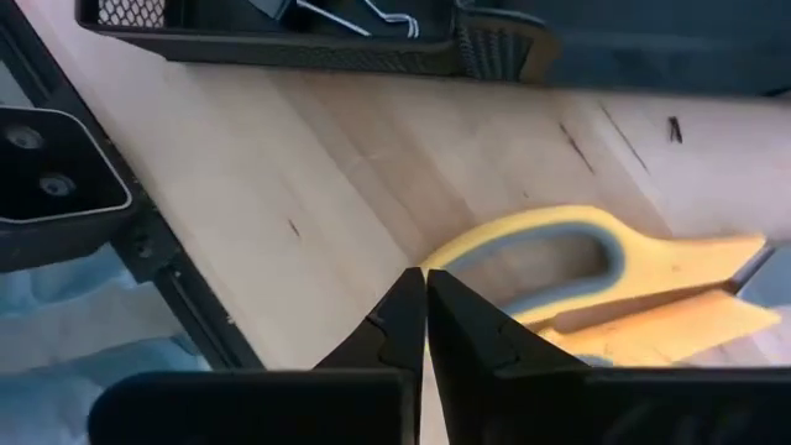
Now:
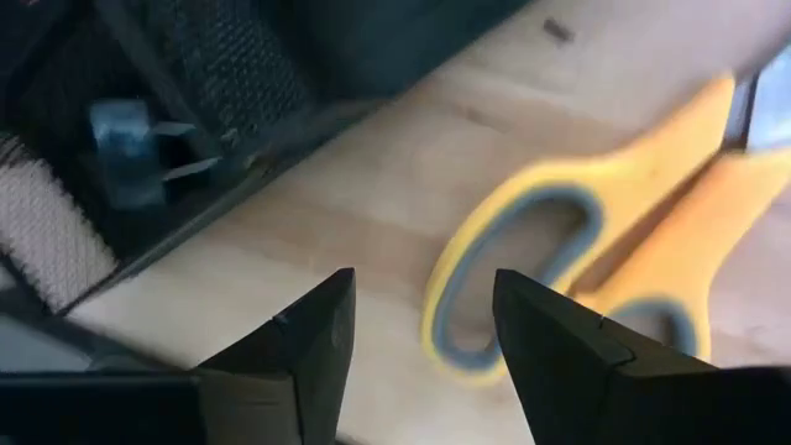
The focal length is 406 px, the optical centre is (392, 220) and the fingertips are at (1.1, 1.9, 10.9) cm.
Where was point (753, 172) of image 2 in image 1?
[733, 311]
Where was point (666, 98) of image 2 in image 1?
[714, 224]
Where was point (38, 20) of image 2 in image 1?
out of view
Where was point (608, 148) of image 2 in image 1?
[651, 233]
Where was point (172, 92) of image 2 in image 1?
out of view
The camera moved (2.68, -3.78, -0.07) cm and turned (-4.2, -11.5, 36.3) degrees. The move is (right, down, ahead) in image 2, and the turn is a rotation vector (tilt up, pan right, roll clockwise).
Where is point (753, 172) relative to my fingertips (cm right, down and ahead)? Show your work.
Match in image 1: (733, 311)
Lens distortion: small
With the camera's turn undone = (733, 311) rotated by (4.2, 11.5, -36.3) degrees = (876, 0)
Shift in y = 0 − 172 = -172 px
Pixels from centre = 0 − 220 = -220 px
Depth = (focal length × move down − pixels from centre × move ahead) / shift = (406 × (-3.78) − (-220) × (-0.07)) / (-172) = (-1534.68 − 15.4) / (-172) = -1550.08 / (-172) = 9.0 cm
Right of the camera = (x − centre x) × depth / focal length = (753 − 392) × 9.0 / 406 = 8.0 cm
Down from the camera = (y − centre y) × depth / focal length = (172 − 220) × 9.0 / 406 = -1.1 cm
From the fingertips = (right, down, depth) − fingertips = (8.0, -1.1, 9.0) − (1.1, 1.9, 10.9) = (6.9, -3.0, -1.9) cm
Between the fingers? no
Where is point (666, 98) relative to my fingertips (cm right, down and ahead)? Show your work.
Match in image 1: (714, 224)
Lens distortion: small
With the camera's turn undone = (714, 224) rotated by (4.2, 11.5, -36.3) degrees = (789, -70)
Shift in y = -70 − 98 = -168 px
Pixels from centre = -70 − 220 = -290 px
Depth = (focal length × move down − pixels from centre × move ahead) / shift = (406 × (-3.78) − (-290) × (-0.07)) / (-168) = (-1534.68 − 20.3) / (-168) = -1554.98 / (-168) = 9.3 cm
Right of the camera = (x − centre x) × depth / focal length = (666 − 392) × 9.3 / 406 = 6.3 cm
Down from the camera = (y − centre y) × depth / focal length = (98 − 220) × 9.3 / 406 = -2.8 cm
From the fingertips = (right, down, depth) − fingertips = (6.3, -2.8, 9.3) − (1.1, 1.9, 10.9) = (5.2, -4.7, -1.6) cm
Between the fingers? no
